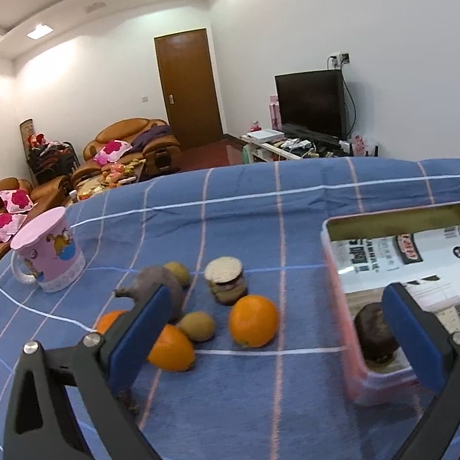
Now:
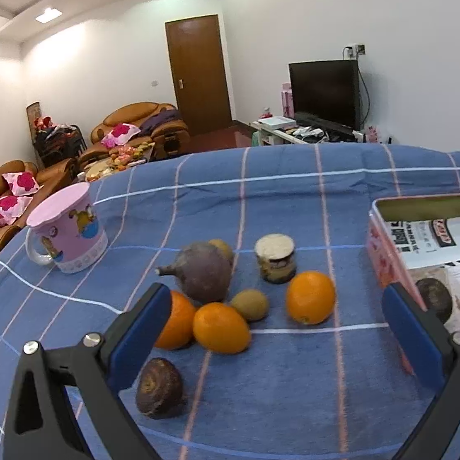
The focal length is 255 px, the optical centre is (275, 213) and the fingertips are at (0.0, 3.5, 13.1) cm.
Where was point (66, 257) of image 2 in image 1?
[46, 278]
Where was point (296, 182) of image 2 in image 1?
[254, 202]
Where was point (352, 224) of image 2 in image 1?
[309, 244]
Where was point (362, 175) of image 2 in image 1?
[321, 192]
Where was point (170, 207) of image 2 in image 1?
[139, 230]
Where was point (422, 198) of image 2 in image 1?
[382, 213]
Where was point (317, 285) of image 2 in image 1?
[258, 309]
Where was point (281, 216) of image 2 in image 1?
[239, 237]
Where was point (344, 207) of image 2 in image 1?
[302, 226]
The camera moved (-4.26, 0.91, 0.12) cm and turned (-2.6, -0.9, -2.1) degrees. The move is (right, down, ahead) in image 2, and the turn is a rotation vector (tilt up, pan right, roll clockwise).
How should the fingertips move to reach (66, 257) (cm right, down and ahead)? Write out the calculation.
Match in image 1: (46, 278)
Lens distortion: too large to triangulate
Depth ≈ 22.5 cm
Right of the camera ≈ -25.2 cm
Down from the camera ≈ 5.4 cm
From the fingertips = (right, down, depth) - fingertips = (-25.2, 5.4, 22.5) - (0.0, 3.5, 13.1) = (-25.2, 1.9, 9.4) cm
Between the fingers? no
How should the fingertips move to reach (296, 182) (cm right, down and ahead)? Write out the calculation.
Match in image 1: (254, 202)
Lens distortion: small
With the camera's turn undone = (254, 202) rotated by (2.6, 0.9, 2.1) degrees = (259, 190)
Shift in x = 259 - 296 = -37 px
Pixels from centre = 259 - 275 = -16 px
Depth = (focal length × move right - pixels from centre × move ahead) / shift = (255 × (-4.26) - (-16) × 0.12) / (-37) = (-1086.3 - (-1.92)) / (-37) = -1084.38 / (-37) = 29.3 cm
Right of the camera = (x - centre x) × depth / focal length = (296 - 275) × 29.3 / 255 = 2.4 cm
Down from the camera = (y - centre y) × depth / focal length = (182 - 213) × 29.3 / 255 = -3.6 cm
From the fingertips = (right, down, depth) - fingertips = (2.4, -3.6, 29.3) - (0.0, 3.5, 13.1) = (2.4, -7.1, 16.2) cm
Between the fingers? no
